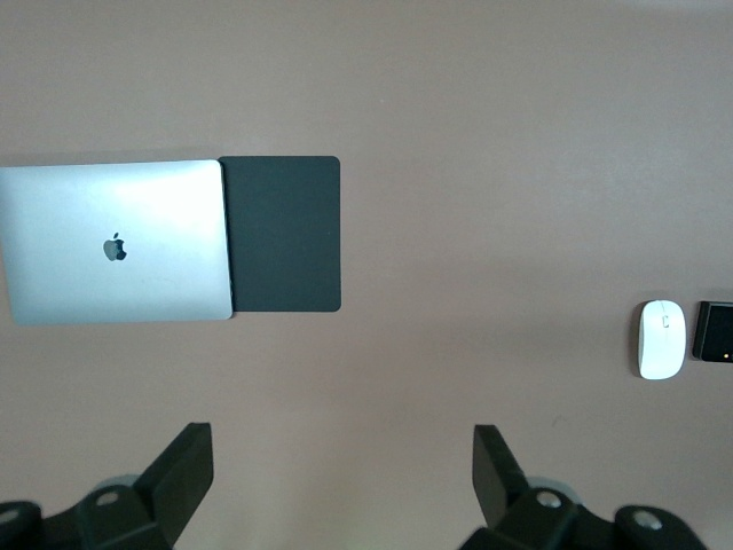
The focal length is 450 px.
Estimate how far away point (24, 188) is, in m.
0.571
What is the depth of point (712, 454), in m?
0.645
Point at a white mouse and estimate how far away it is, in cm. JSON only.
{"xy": [662, 332], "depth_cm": 59.5}
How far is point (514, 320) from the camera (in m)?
0.613
